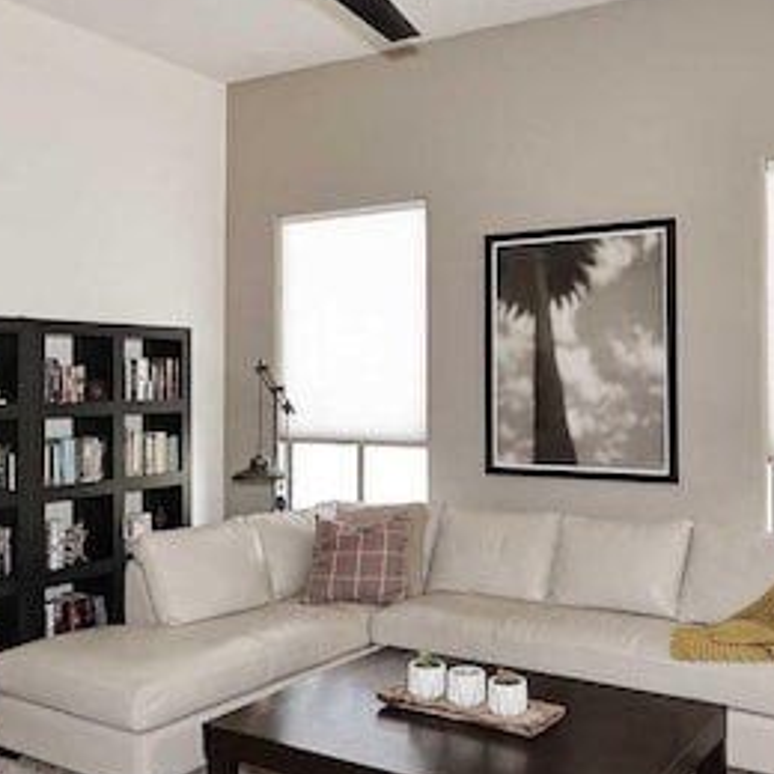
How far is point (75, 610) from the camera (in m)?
5.496
